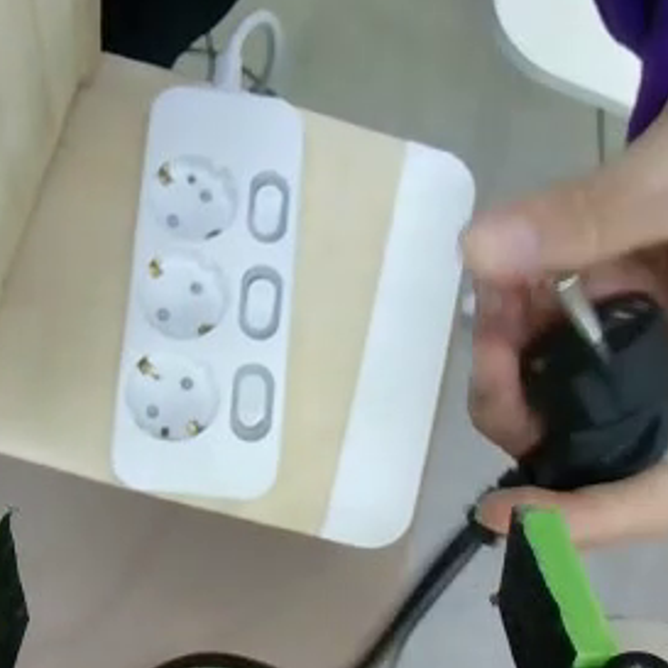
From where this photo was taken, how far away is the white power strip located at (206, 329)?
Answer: 0.366 m
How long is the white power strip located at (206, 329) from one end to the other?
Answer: 0.174 m
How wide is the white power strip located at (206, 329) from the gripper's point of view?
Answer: 0.067 m
